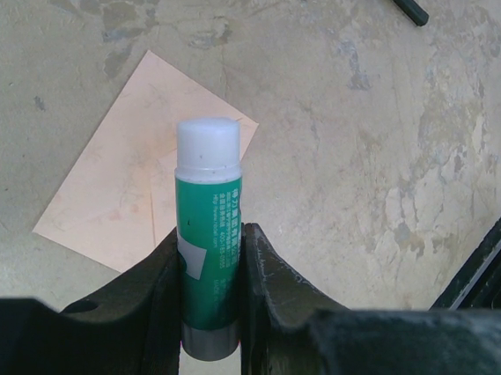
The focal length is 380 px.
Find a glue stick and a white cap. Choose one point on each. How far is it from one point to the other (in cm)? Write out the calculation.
Glue stick: at (207, 172), depth ≈ 10.1 cm
White cap: at (207, 135), depth ≈ 9.9 cm
Gap in the image plane ≈ 1.0 cm
Depth gap = 10.1 - 9.9 = 0.2 cm
Total distance = √(gap in the image plane² + depth gap²) = √(1.0² + 0.2²) = 1.0 cm
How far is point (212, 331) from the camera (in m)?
0.114
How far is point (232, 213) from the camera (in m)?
0.107
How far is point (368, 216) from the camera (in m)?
0.384
